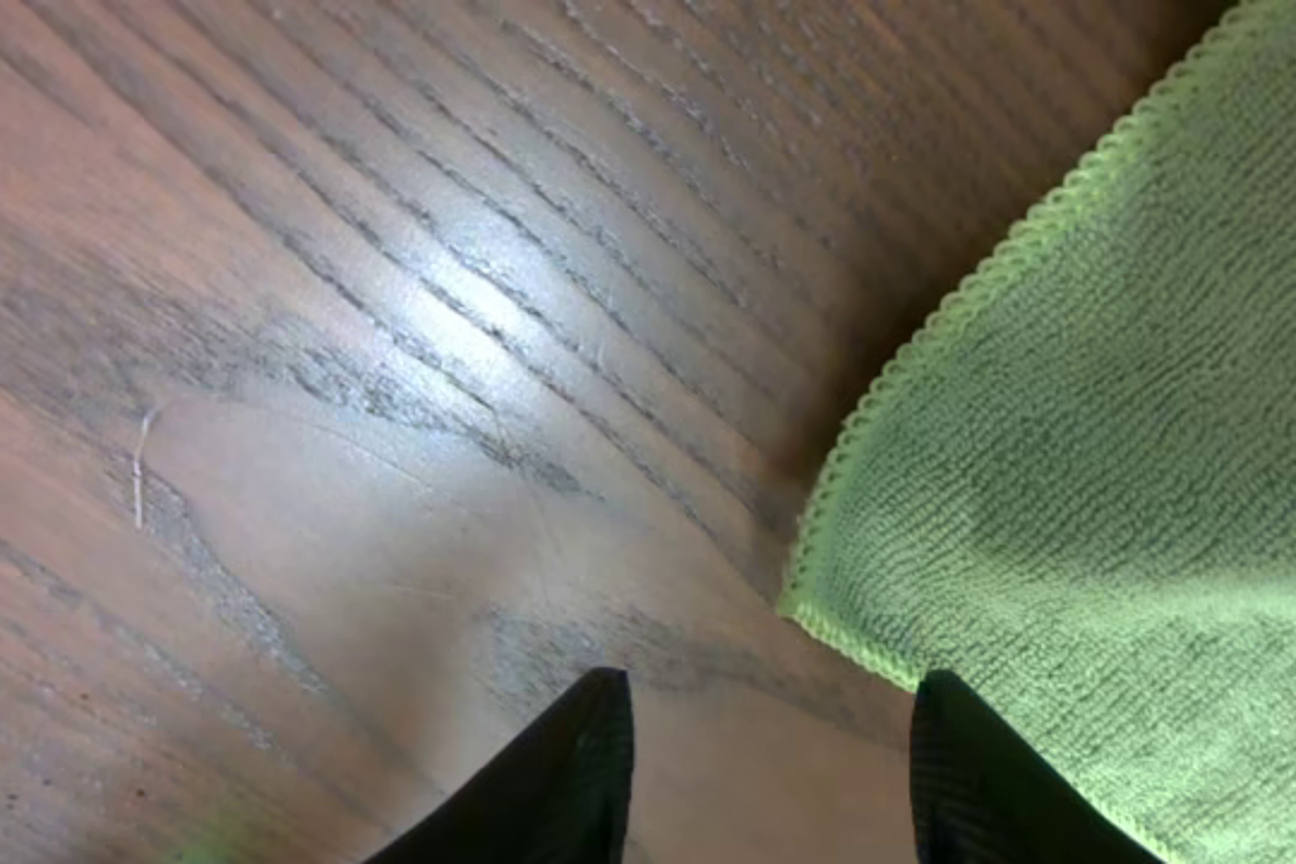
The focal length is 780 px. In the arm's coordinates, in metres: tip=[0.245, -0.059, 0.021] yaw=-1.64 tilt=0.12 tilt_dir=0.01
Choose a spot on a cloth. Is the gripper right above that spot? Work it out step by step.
Cloth: at (1167, 512)
Spot straight below the gripper: (760, 565)
Error right in the image ≈ 0.062 m
Error up in the image ≈ 0.013 m
Image right, in the arm's axes = (cos(yaw), sin(yaw)) = (cos(-1.64), sin(-1.64)) = (-0.069, -0.998)
Image up, in the arm's axes = (-sin(yaw), cos(yaw)) = (0.998, -0.069)
Move = error right * image right + error up * image up = 0.062 * (-0.069, -0.998) + 0.013 * (0.998, -0.069) = (0.009, -0.063) m
Goal = tip + move = (0.245, -0.059) + (0.009, -0.063) = (0.254, -0.122) m
Length of the move = sqrt(0.009^2 + (-0.063)^2) = 0.064 m
Lined up (within 0.02 m)? 0.064 >= 0.02, so no
